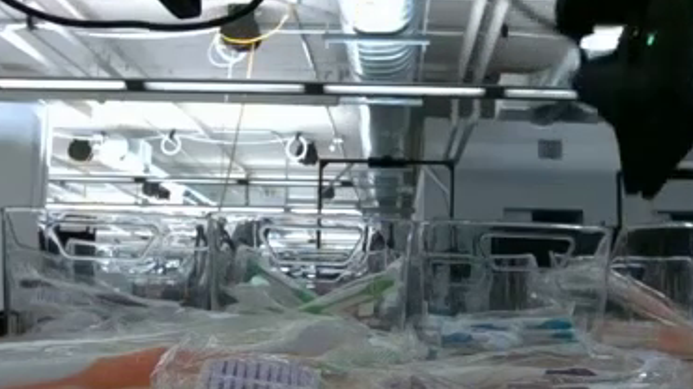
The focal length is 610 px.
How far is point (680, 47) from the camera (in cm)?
52.3
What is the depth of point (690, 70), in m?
0.53
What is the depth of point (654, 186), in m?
0.56
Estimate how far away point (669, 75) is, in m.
0.52
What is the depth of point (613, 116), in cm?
53.5
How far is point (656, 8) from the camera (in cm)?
53.0
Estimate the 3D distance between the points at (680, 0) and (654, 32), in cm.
3.1
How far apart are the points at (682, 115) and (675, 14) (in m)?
0.10
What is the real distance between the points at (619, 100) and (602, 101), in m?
0.08
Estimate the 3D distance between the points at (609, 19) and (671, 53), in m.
0.07
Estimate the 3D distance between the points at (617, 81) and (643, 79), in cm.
2.2
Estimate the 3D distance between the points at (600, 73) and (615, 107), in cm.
5.1
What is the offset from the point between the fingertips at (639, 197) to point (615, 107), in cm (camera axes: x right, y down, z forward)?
-3.2, -7.6, -2.6
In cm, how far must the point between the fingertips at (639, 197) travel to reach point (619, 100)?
9.2
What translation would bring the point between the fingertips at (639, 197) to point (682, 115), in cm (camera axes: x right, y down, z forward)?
4.7, -7.9, 1.5
